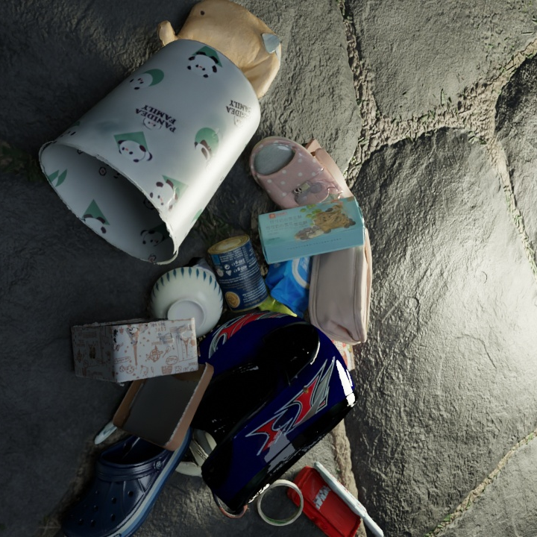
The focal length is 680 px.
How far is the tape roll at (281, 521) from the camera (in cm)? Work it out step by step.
Endpoints: (255, 502), (304, 502)
True size ≈ 8.9 cm
Size in the image = 304 − 255 = 49 px
Distance = focal length × true size / size in the image = 680 × 8.9 / 49 = 123.5 cm
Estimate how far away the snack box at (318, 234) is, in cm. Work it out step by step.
Endpoints: (260, 240), (363, 220)
True size ≈ 17.9 cm
Size in the image = √((363 − 260)² + (240 − 220)²) = 105 px
Distance = focal length × true size / size in the image = 680 × 17.9 / 105 = 115.9 cm
